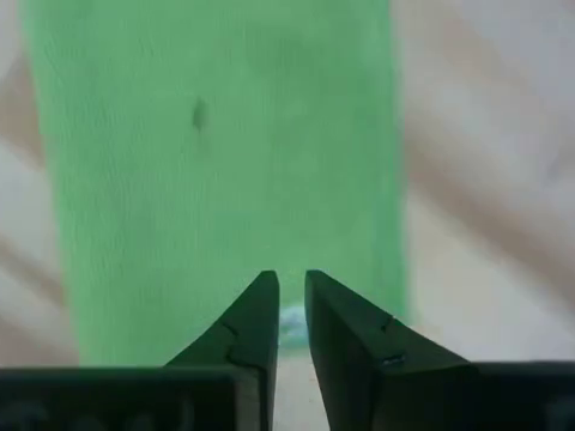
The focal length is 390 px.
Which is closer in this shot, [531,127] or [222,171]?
[222,171]

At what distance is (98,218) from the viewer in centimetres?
16.4

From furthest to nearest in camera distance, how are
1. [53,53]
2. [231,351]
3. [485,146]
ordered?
[485,146], [53,53], [231,351]

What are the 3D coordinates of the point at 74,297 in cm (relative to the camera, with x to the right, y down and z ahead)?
(-9.4, 3.6, 16.3)

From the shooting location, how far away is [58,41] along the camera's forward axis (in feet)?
0.530

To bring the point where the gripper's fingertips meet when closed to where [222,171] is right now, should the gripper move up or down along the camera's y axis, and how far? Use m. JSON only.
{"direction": "up", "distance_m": 0.039}

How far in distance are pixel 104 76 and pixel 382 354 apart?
16.4cm

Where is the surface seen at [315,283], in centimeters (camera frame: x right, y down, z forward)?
(0.7, 1.6, 9.5)

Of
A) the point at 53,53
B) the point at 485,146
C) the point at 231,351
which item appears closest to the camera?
the point at 231,351

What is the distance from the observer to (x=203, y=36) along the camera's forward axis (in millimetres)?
174

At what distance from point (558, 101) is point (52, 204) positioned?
0.256 metres

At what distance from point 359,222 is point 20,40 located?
174 mm

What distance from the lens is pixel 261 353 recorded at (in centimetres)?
6.2

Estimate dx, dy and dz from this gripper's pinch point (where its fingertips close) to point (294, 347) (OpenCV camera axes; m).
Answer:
(0.002, 0.043, 0.074)

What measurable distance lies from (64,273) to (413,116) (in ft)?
0.591

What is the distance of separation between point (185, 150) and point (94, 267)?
0.066 metres

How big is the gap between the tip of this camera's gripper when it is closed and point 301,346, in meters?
0.086

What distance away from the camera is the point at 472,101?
204 mm

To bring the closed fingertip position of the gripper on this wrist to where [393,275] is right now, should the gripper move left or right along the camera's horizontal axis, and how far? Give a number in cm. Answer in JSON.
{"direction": "right", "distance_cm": 5.1}

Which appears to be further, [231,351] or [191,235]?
[191,235]

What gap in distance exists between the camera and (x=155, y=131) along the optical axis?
6.68 inches

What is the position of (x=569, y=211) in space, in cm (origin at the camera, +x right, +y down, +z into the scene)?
(14.6, -0.2, 21.5)

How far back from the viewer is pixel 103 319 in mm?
165

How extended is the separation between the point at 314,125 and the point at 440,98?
0.067 meters

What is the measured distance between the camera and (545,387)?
37 millimetres

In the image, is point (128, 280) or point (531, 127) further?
point (531, 127)

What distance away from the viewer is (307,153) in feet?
0.605
